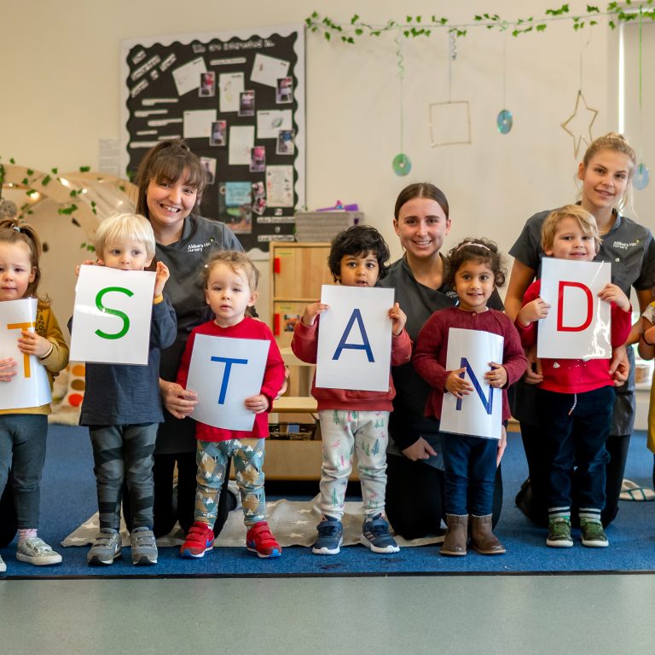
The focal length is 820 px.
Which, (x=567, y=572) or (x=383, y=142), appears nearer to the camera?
(x=567, y=572)

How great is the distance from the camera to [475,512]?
2404mm

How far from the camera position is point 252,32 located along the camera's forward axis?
5.32 m

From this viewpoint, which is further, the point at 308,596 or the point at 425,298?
the point at 425,298

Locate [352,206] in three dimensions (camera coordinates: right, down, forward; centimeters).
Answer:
(16, -77, 521)

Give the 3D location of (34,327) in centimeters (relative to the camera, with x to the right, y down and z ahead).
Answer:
(-82, 0, 229)

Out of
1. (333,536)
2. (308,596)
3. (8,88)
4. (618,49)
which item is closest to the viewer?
(308,596)

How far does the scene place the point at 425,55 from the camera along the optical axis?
5.12 metres

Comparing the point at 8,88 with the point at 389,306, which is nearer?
the point at 389,306

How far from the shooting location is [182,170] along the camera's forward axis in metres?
2.43

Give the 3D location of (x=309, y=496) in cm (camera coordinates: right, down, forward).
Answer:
(-7, 67, 322)

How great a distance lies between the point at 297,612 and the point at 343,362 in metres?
0.75

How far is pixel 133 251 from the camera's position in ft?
7.39

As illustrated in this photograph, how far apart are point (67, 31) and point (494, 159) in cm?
306

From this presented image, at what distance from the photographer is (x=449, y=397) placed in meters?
2.35

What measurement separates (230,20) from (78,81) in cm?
117

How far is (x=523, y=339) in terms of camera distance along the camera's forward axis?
2.54 m

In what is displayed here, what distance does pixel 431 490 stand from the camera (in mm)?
2570

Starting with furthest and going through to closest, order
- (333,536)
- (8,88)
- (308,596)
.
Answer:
(8,88)
(333,536)
(308,596)

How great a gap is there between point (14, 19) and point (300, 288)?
2897 millimetres

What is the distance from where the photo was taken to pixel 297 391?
457cm

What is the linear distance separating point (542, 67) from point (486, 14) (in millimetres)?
473

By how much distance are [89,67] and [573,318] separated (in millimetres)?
4353
